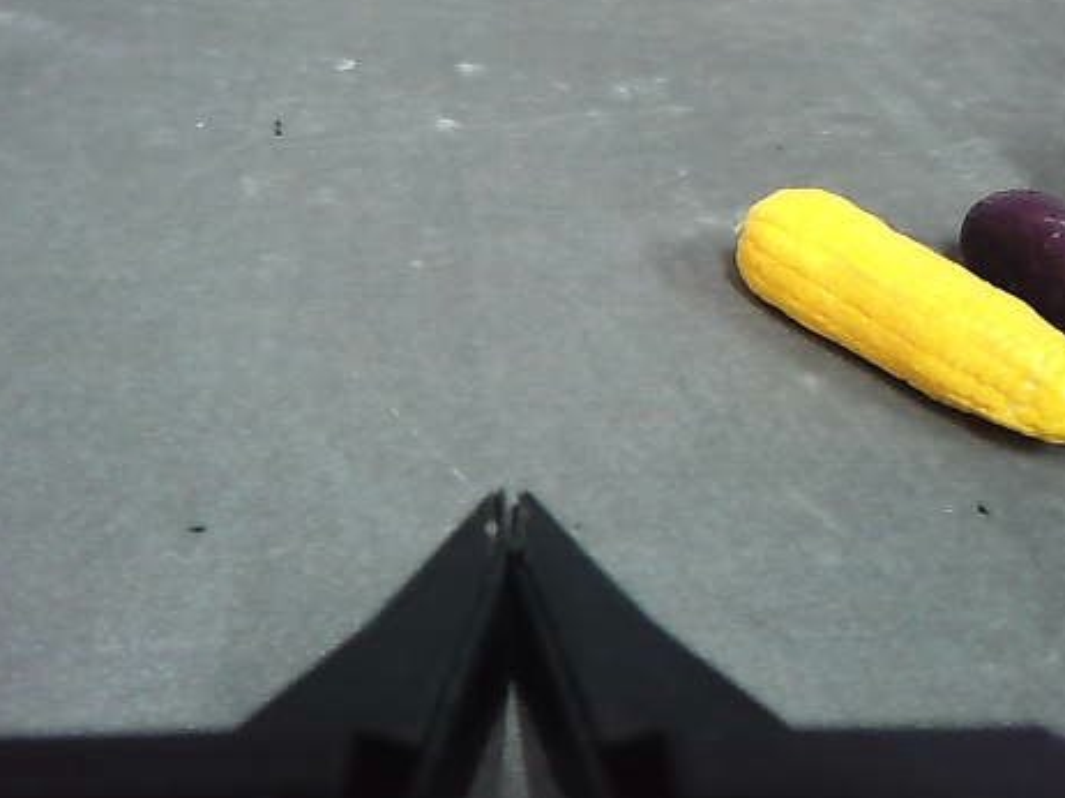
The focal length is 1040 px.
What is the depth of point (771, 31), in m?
0.63
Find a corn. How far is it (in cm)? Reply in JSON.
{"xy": [817, 257], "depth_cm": 35.5}
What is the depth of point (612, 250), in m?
0.41
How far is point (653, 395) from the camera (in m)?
0.34
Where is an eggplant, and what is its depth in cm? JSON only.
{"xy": [1026, 241], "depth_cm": 37.5}
